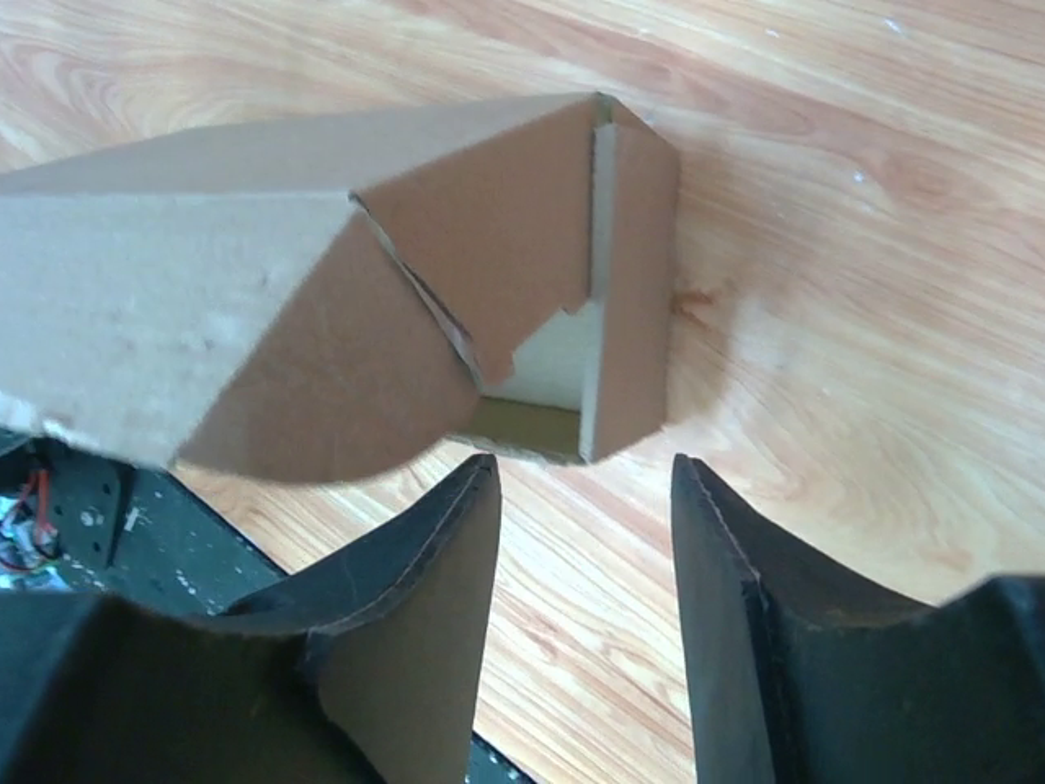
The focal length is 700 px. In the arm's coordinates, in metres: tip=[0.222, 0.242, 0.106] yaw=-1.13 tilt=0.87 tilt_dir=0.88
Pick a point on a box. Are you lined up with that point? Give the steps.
Box: at (226, 312)
Where the gripper would land if it went straight down: (696, 413)
Gap right in the image ~ -0.019 m
Gap up in the image ~ 0.034 m
Image right, in the arm's axes = (cos(yaw), sin(yaw)) = (cos(-1.13), sin(-1.13)) = (0.427, -0.904)
Image up, in the arm's axes = (-sin(yaw), cos(yaw)) = (0.904, 0.427)
Move = gap right * image right + gap up * image up = -0.019 * (0.427, -0.904) + 0.034 * (0.904, 0.427) = (0.023, 0.032) m
New position = tip + move = (0.222, 0.242) + (0.023, 0.032) = (0.245, 0.274) m
Length of the move = sqrt(0.023**2 + 0.032**2) = 0.039 m
Lined up (within 0.02 m)? 0.039 >= 0.02, so no
